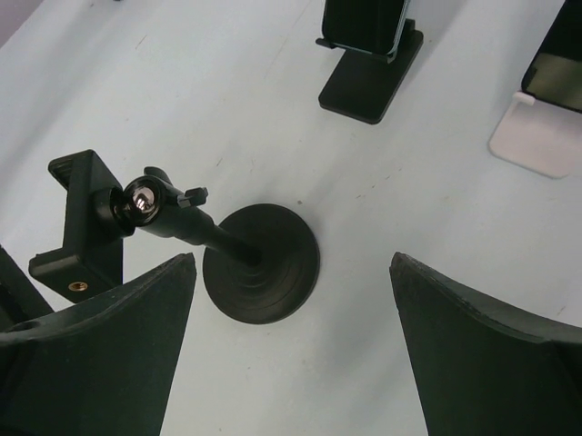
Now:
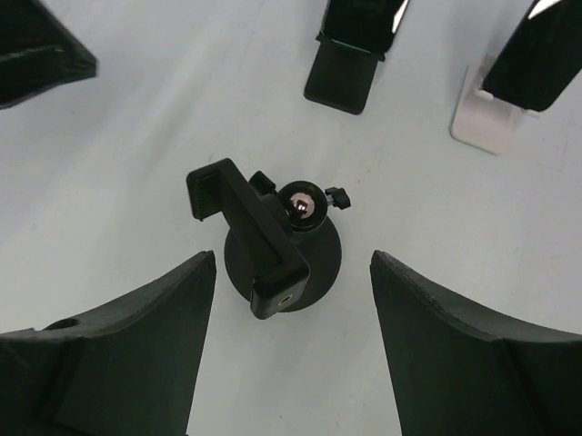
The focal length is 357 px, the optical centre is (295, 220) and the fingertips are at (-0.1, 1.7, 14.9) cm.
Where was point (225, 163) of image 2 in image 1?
[82, 155]
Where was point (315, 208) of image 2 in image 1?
[154, 202]
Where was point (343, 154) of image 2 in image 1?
[347, 167]
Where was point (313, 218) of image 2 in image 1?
[150, 213]
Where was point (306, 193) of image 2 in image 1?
[148, 187]
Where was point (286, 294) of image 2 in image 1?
[77, 281]
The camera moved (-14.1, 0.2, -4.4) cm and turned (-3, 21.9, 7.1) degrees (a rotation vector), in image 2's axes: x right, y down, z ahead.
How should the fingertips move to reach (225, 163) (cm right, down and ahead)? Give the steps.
Match in image 1: (82, 155)
Lens distortion: small
Corrected for the turn = (82, 155) rotated by (3, -21.9, -7.1) degrees = (-191, 153)
Disparity in x = -191 - 225 = -416 px
Pixels from centre = -191 - 295 = -486 px
Depth = (focal length * move right - pixels from centre * move ahead) / disparity = (357 * (-14.1) - (-486) * (-4.4)) / (-416) = (-5033.7 - 2138.4) / (-416) = -7172.1 / (-416) = 17.2 cm
Right of the camera = (x - centre x) * depth / focal length = (225 - 295) * 17.2 / 357 = -3.4 cm
Down from the camera = (y - centre y) * depth / focal length = (163 - 220) * 17.2 / 357 = -2.7 cm
Offset = (right, down, depth) - fingertips = (-3.4, -2.7, 17.2) - (-0.1, 1.7, 14.9) = (-3.3, -4.4, 2.3) cm
Between the fingers? no
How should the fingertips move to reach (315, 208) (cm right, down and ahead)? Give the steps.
Match in image 1: (154, 202)
Lens distortion: small
Corrected for the turn = (154, 202) rotated by (3, -21.9, -7.1) degrees = (-47, 208)
Disparity in x = -47 - 315 = -362 px
Pixels from centre = -47 - 295 = -342 px
Depth = (focal length * move right - pixels from centre * move ahead) / disparity = (357 * (-14.1) - (-342) * (-4.4)) / (-362) = (-5033.7 - 1504.8) / (-362) = -6538.5 / (-362) = 18.1 cm
Right of the camera = (x - centre x) * depth / focal length = (315 - 295) * 18.1 / 357 = 1.0 cm
Down from the camera = (y - centre y) * depth / focal length = (208 - 220) * 18.1 / 357 = -0.6 cm
Offset = (right, down, depth) - fingertips = (1.0, -0.6, 18.1) - (-0.1, 1.7, 14.9) = (1.1, -2.3, 3.2) cm
Between the fingers? no
